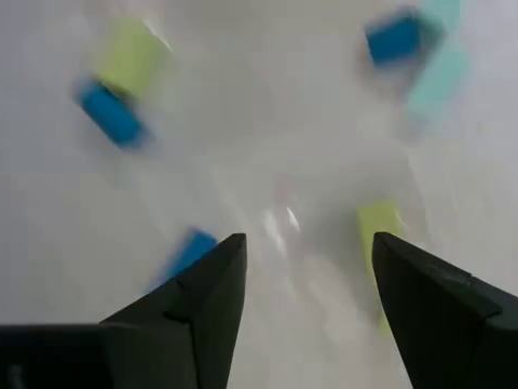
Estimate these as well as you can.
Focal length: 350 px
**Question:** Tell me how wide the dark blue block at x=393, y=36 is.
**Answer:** 1.7 inches.

